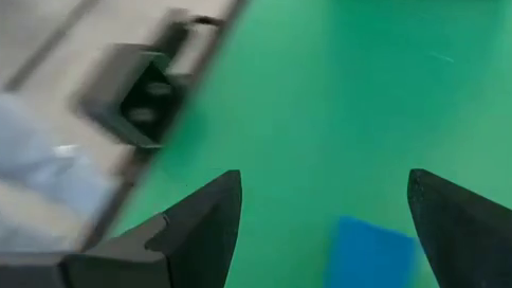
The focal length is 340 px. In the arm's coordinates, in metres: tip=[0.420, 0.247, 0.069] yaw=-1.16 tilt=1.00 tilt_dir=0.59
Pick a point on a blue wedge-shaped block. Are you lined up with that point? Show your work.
Blue wedge-shaped block: pixel (369, 265)
Spot straight below the gripper: (349, 240)
Gap right in the image ≈ 0.008 m
Gap up in the image ≈ -0.011 m
Image right, in the arm's axes = (cos(yaw), sin(yaw)) = (cos(-1.16), sin(-1.16)) = (0.399, -0.917)
Image up, in the arm's axes = (-sin(yaw), cos(yaw)) = (0.917, 0.399)
Move = gap right × image right + gap up × image up = 0.008 × (0.399, -0.917) + (-0.011) × (0.917, 0.399) = (-0.007, -0.012) m
Target = tip + move = (0.420, 0.247) + (-0.007, -0.012) = (0.413, 0.235) m
Length of the move = √((-0.007)² + (-0.012)²) = 0.014 m
Lined up (within 0.02 m)? 0.014 < 0.02, so yes
